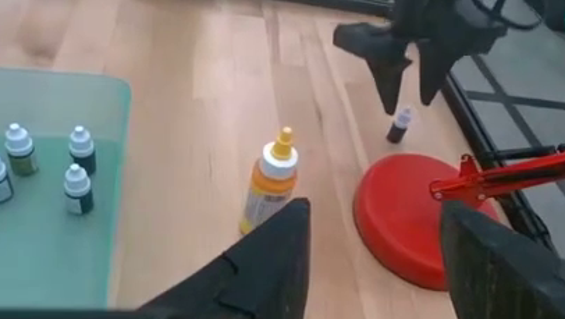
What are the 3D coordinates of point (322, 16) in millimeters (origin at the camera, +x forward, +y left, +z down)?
(702, -63, -225)

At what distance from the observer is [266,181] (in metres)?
0.343

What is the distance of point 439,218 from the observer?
16.61 inches

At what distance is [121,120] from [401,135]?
0.987ft

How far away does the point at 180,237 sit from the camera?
38.6 cm

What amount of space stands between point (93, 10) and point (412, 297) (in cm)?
50.1

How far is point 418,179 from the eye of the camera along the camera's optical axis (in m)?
0.453

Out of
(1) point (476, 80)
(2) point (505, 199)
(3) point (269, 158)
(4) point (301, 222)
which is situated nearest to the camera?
(4) point (301, 222)

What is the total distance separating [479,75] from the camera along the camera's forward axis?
2566 mm

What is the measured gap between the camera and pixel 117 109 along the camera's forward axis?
0.414 metres

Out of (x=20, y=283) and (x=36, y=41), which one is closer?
(x=20, y=283)

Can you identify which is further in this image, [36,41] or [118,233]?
[36,41]

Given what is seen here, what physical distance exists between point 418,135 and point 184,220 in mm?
301

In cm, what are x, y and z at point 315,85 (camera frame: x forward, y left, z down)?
(57.0, -4.3, -9.3)

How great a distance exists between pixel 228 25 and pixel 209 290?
0.597 meters

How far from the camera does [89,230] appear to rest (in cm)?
37.4

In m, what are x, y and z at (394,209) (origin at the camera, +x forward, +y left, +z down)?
(0.419, -0.106, 0.047)

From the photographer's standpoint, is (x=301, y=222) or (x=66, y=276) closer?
(x=301, y=222)

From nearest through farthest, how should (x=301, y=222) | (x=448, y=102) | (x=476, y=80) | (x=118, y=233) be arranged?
(x=301, y=222) → (x=118, y=233) → (x=448, y=102) → (x=476, y=80)

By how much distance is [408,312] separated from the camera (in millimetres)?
378

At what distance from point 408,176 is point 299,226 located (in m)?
0.386

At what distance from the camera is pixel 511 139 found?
7.159ft
